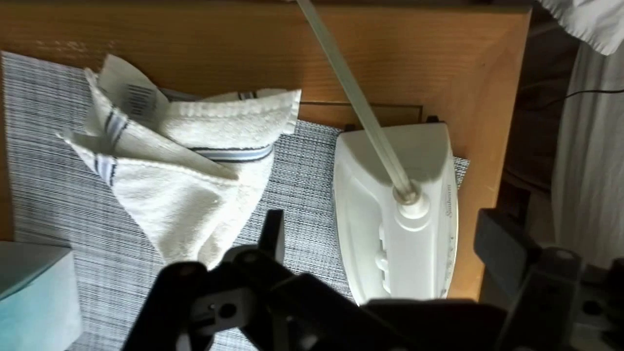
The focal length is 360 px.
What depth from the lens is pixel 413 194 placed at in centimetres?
20.8

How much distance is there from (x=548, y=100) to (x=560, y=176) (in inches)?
6.67

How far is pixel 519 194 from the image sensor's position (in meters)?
0.76

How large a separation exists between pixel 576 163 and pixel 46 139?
0.71 meters

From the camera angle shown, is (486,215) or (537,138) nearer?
(486,215)

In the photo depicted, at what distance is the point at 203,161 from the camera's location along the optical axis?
301 mm

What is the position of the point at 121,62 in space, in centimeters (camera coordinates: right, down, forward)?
(-17.2, -10.3, 31.9)

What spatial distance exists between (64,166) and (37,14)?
0.463 ft

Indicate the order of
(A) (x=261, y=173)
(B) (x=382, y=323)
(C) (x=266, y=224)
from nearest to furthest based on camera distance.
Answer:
(B) (x=382, y=323)
(C) (x=266, y=224)
(A) (x=261, y=173)

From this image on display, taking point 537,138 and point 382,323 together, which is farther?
point 537,138

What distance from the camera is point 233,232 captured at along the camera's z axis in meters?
0.35

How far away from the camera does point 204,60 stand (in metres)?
0.32

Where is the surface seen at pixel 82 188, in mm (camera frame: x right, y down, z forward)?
(-238, 11, 368)

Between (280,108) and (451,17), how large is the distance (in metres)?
0.16

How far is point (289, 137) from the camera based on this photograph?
33.6cm

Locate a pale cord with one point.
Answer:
(349,80)

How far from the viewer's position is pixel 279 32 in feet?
1.01

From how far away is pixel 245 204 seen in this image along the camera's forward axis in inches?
13.09
